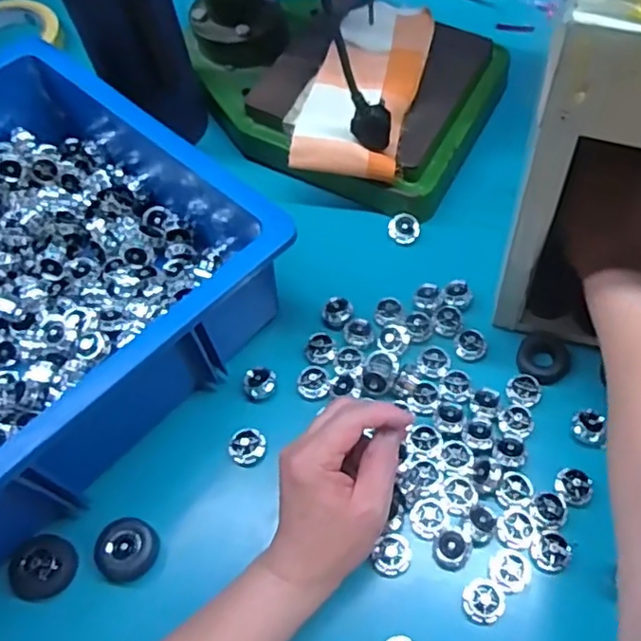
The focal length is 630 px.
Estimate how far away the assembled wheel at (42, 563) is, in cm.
41.0
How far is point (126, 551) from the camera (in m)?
0.412
